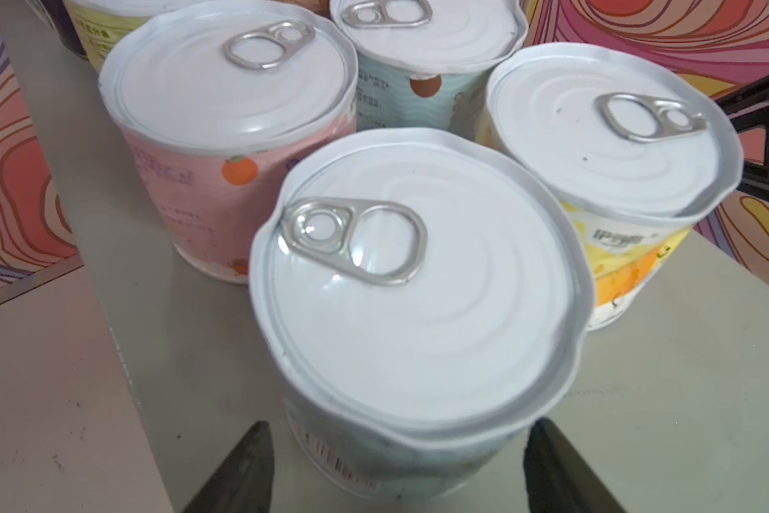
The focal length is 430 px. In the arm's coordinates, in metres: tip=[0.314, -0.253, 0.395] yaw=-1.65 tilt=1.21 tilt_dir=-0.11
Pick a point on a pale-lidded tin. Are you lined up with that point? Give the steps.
Pale-lidded tin: pixel (421, 283)
Spot straight below the gripper: (394, 451)
Gap right in the picture ≈ 0.004 m
Gap up in the picture ≈ 0.024 m
Picture right, in the arm's axes = (cos(yaw), sin(yaw)) = (cos(-1.65), sin(-1.65)) = (-0.079, -0.997)
Picture up, in the arm's axes = (-sin(yaw), cos(yaw)) = (0.997, -0.079)
Move = gap right × picture right + gap up × picture up = 0.004 × (-0.079, -0.997) + 0.024 × (0.997, -0.079) = (0.024, -0.006) m
Target = tip + move = (0.314, -0.253) + (0.024, -0.006) = (0.338, -0.259) m
Distance to move = √(0.024² + (-0.006)²) = 0.025 m
Lined up (within 0.02 m)? 0.025 ≥ 0.02, so no
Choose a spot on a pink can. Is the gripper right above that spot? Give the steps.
Pink can: pixel (230, 81)
Spot straight below the gripper: (394, 451)
Gap right in the picture ≈ -0.051 m
Gap up in the picture ≈ 0.087 m
Picture right, in the arm's axes = (cos(yaw), sin(yaw)) = (cos(-1.65), sin(-1.65)) = (-0.079, -0.997)
Picture up, in the arm's axes = (-sin(yaw), cos(yaw)) = (0.997, -0.079)
Move = gap right × picture right + gap up × picture up = -0.051 × (-0.079, -0.997) + 0.087 × (0.997, -0.079) = (0.091, 0.044) m
Target = tip + move = (0.314, -0.253) + (0.091, 0.044) = (0.405, -0.209) m
Distance to move = √(0.091² + 0.044²) = 0.101 m
Lined up (within 0.02 m)? 0.101 ≥ 0.02, so no
